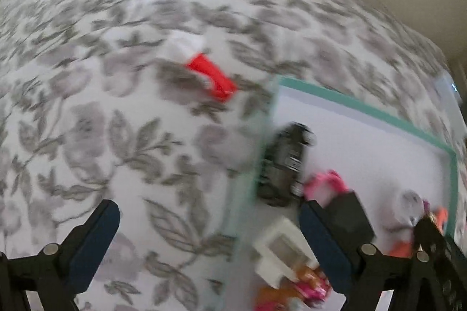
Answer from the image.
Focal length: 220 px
Question: Determine whether the car located at column 284, row 166 is narrower than 1 centimeter.
Answer: no

